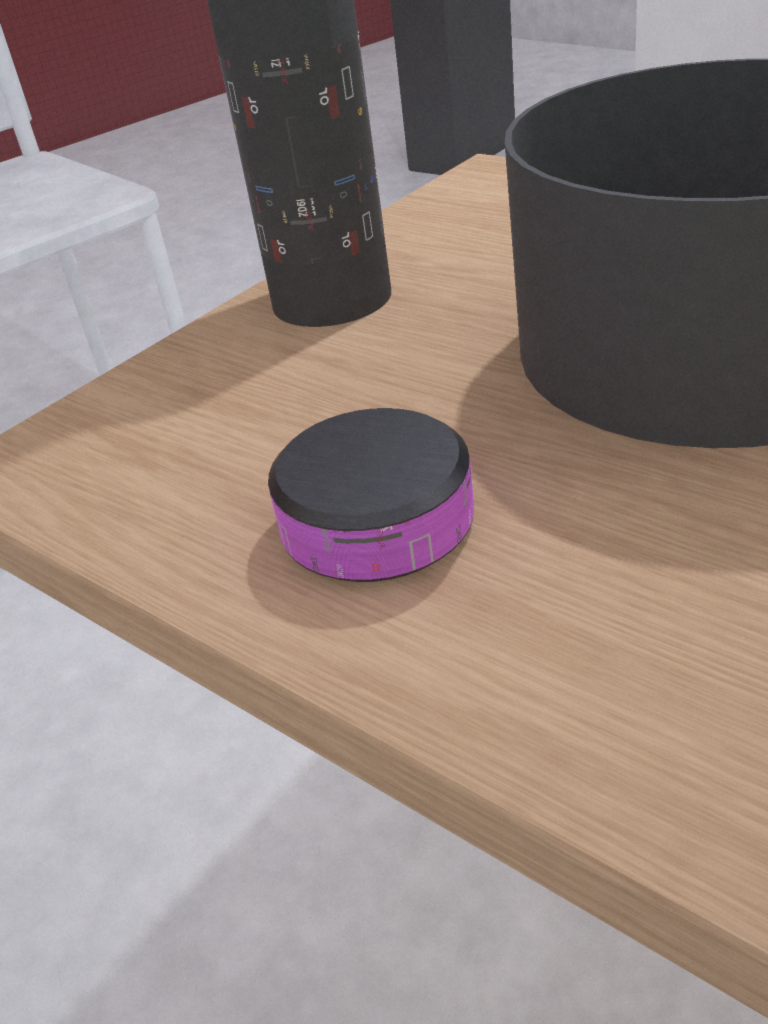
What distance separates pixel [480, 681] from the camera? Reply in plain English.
The picture puts pixel [480, 681] at a depth of 346 millimeters.
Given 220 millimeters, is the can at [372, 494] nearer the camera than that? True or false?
False.
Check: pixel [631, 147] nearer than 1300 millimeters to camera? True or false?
True.
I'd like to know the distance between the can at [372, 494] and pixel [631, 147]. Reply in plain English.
In the real scene, the can at [372, 494] and pixel [631, 147] are separated by 289 millimeters, point to point.
